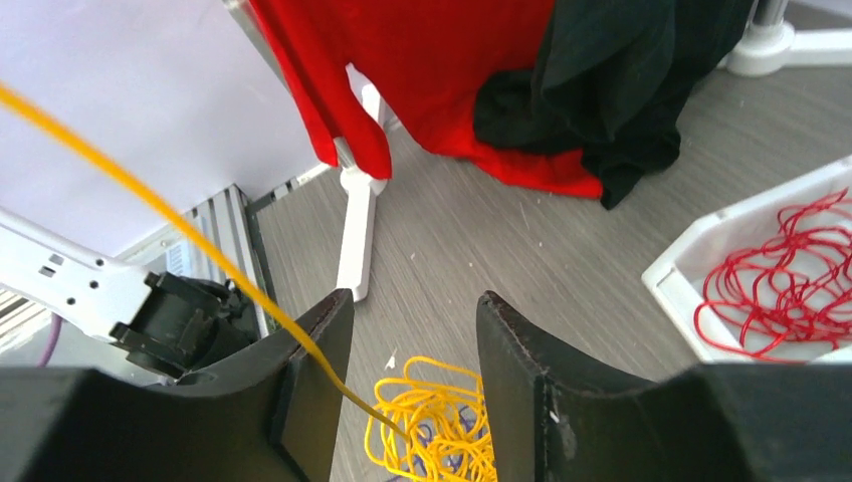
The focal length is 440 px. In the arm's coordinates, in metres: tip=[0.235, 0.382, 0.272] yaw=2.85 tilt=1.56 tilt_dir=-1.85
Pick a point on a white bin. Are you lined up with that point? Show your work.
White bin: pixel (737, 228)
Where the gripper would land, going straight down: (518, 464)
Gap right in the picture ~ 0.191 m
Gap up in the picture ~ 0.130 m
Picture right, in the arm's axes = (cos(yaw), sin(yaw)) = (cos(2.85), sin(2.85)) = (-0.958, 0.287)
Picture up, in the arm's axes = (-sin(yaw), cos(yaw)) = (-0.287, -0.958)
Move = gap right * picture right + gap up * picture up = 0.191 * (-0.958, 0.287) + 0.130 * (-0.287, -0.958) = (-0.220, -0.070) m
Target = tip + move = (0.235, 0.382) + (-0.220, -0.070) = (0.015, 0.312) m
Distance to move = sqrt((-0.220)**2 + (-0.070)**2) = 0.231 m
Lined up (within 0.02 m)? 0.231 >= 0.02, so no
